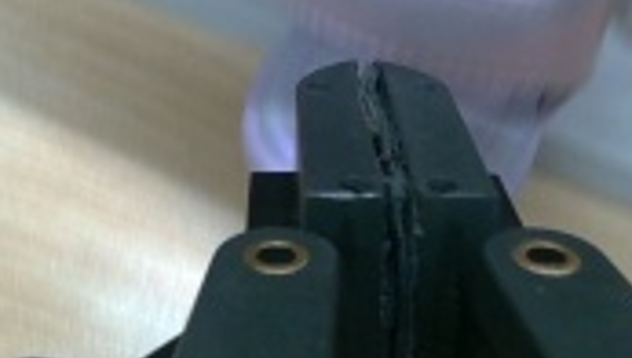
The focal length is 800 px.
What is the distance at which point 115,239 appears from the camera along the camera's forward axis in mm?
163

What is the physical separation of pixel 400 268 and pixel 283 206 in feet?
0.048

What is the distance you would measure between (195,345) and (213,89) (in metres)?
0.126

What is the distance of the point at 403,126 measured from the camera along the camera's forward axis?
89 millimetres

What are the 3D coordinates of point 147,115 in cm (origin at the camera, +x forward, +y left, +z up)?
(17.7, 3.8, 1.5)

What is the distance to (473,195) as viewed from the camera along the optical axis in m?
0.077

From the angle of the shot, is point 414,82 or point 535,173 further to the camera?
point 535,173

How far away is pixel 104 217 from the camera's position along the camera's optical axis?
6.50 inches

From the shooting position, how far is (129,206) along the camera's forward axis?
16.7cm

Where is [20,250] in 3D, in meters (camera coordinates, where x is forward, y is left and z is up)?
(0.160, 0.059, -0.014)

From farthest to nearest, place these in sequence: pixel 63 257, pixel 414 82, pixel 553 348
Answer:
pixel 63 257 → pixel 414 82 → pixel 553 348

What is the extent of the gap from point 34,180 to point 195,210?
0.115 ft

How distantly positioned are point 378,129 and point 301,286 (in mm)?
28

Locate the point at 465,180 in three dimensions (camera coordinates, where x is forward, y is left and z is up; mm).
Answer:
(79, -15, 0)

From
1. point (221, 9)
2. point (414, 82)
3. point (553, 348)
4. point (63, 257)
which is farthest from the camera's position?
point (221, 9)

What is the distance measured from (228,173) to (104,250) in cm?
3.0

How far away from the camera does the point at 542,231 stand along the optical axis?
0.075 m

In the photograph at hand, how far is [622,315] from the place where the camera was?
0.064 m

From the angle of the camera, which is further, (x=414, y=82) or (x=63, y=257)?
(x=63, y=257)

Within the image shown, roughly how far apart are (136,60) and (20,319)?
0.064 metres

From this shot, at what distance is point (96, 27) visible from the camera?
0.188 meters

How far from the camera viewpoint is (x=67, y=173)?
0.169 metres

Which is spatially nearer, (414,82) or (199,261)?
(414,82)
